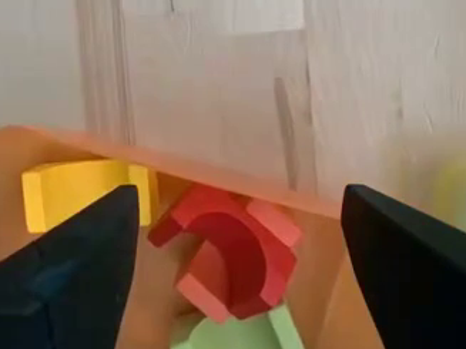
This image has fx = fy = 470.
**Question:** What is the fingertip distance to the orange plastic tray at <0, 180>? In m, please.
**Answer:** Distance is 0.137 metres.

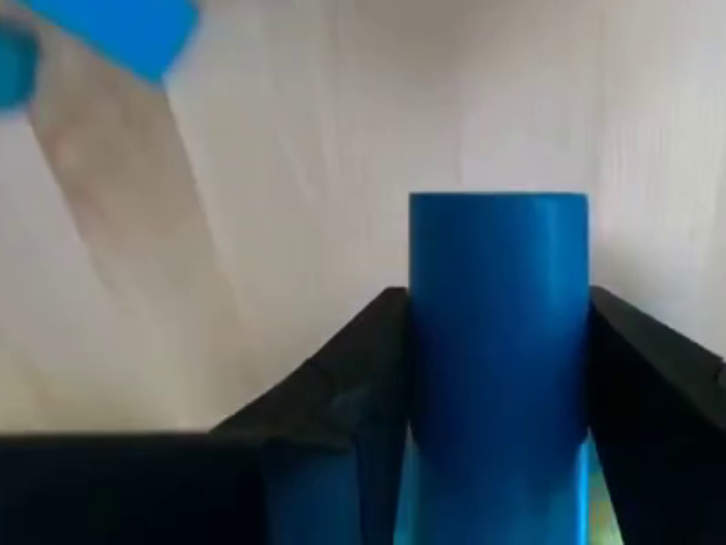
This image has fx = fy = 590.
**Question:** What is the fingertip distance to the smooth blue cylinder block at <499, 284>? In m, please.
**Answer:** Distance is 0.027 metres.

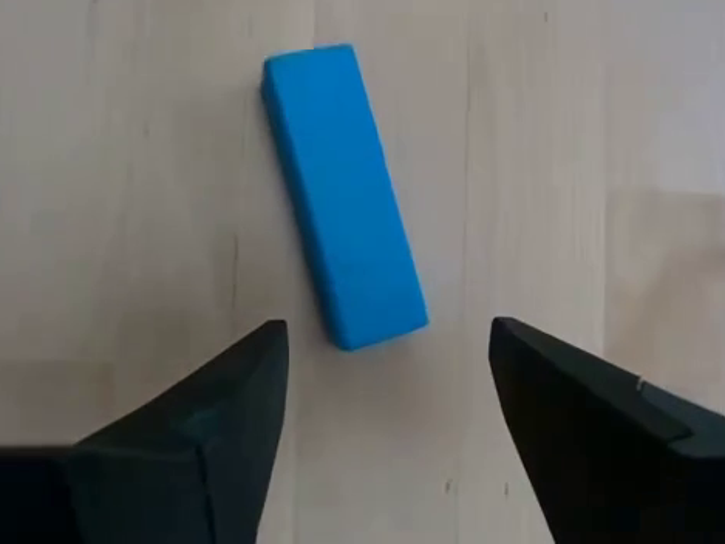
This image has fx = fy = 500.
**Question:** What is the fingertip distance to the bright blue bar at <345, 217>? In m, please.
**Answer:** Distance is 0.035 metres.

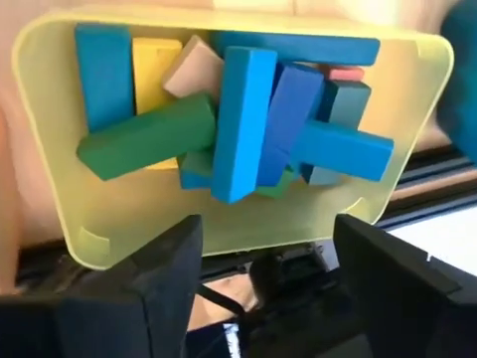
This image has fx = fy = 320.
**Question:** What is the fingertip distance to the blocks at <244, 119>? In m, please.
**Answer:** Distance is 0.055 metres.

